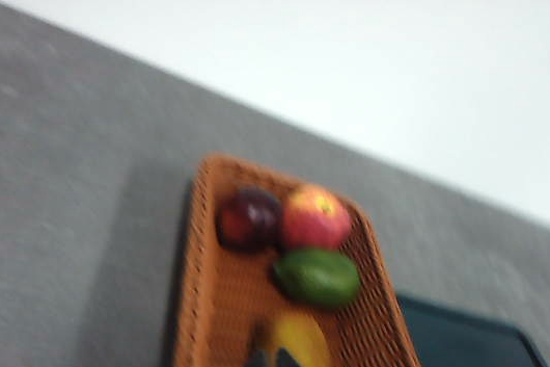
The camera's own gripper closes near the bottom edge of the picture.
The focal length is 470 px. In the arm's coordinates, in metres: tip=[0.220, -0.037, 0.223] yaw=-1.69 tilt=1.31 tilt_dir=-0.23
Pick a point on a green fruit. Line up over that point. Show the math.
Green fruit: at (317, 276)
Where the gripper would land: below the picture
Gap right in the picture: about 0.102 m
Gap up in the picture: about 0.239 m
Picture right, in the arm's axes = (cos(yaw), sin(yaw)) = (cos(-1.69), sin(-1.69)) = (-0.119, -0.993)
Picture up, in the arm's axes = (-sin(yaw), cos(yaw)) = (0.993, -0.119)
Move = gap right * picture right + gap up * picture up = 0.102 * (-0.119, -0.993) + 0.239 * (0.993, -0.119) = (0.225, -0.130) m
New position = tip + move = (0.220, -0.037) + (0.225, -0.130) = (0.445, -0.167) m
Distance to move = sqrt(0.225^2 + (-0.130)^2) = 0.260 m
Lined up to begin with (within 0.02 m)? 0.260 >= 0.02, so no
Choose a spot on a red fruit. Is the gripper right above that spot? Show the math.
Red fruit: at (249, 217)
Where the gripper would land: below the picture
Gap right in the picture: about 0.033 m
Gap up in the picture: about 0.275 m
Picture right, in the arm's axes = (cos(yaw), sin(yaw)) = (cos(-1.69), sin(-1.69)) = (-0.119, -0.993)
Picture up, in the arm's axes = (-sin(yaw), cos(yaw)) = (0.993, -0.119)
Move = gap right * picture right + gap up * picture up = 0.033 * (-0.119, -0.993) + 0.275 * (0.993, -0.119) = (0.269, -0.065) m
New position = tip + move = (0.220, -0.037) + (0.269, -0.065) = (0.489, -0.102) m
Distance to move = sqrt(0.269^2 + (-0.065)^2) = 0.277 m
Lined up (within 0.02 m)? 0.277 >= 0.02, so no
